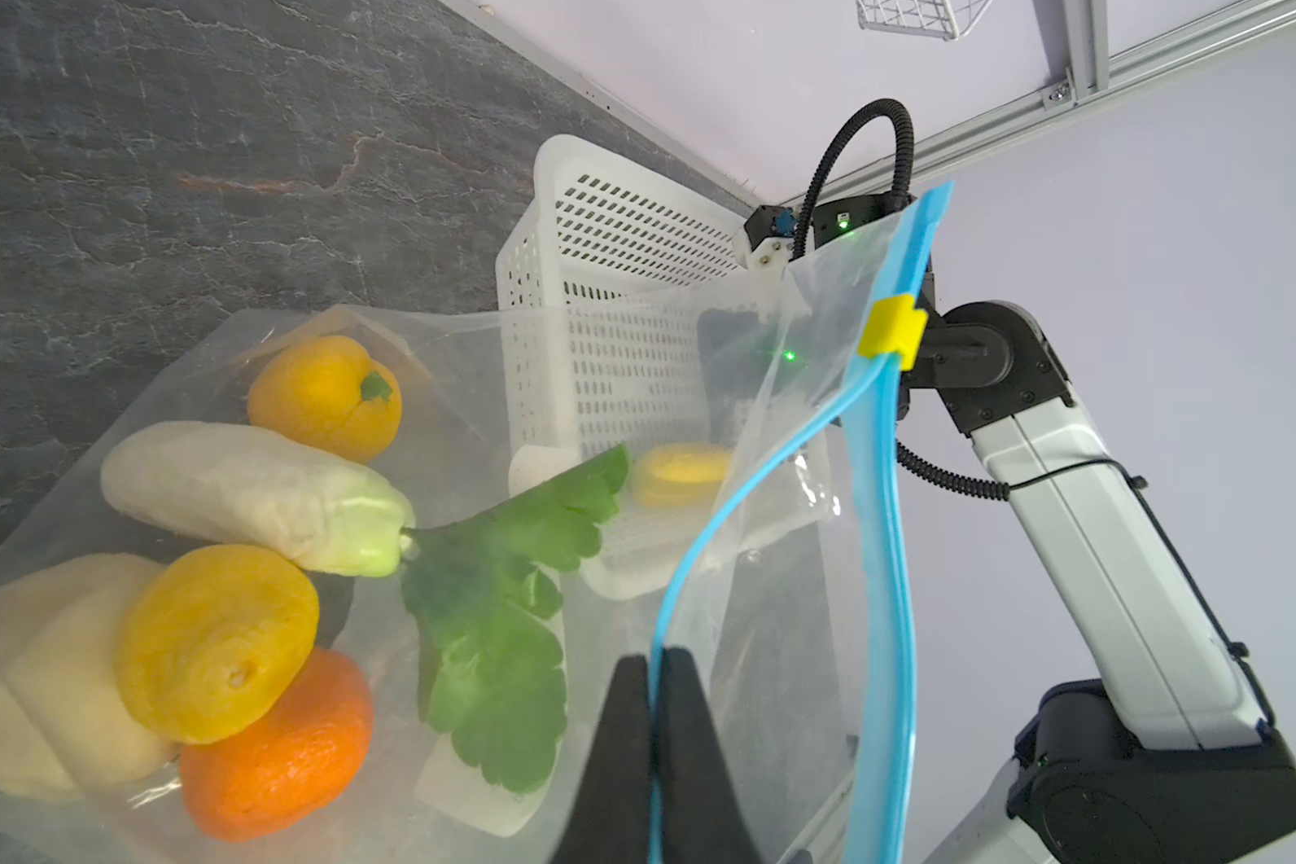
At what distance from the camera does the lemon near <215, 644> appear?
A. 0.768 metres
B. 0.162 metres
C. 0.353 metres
B. 0.162 metres
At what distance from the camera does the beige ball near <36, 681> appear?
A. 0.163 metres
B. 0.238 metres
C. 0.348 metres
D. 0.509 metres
A. 0.163 metres
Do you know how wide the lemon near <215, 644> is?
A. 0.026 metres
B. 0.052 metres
B. 0.052 metres
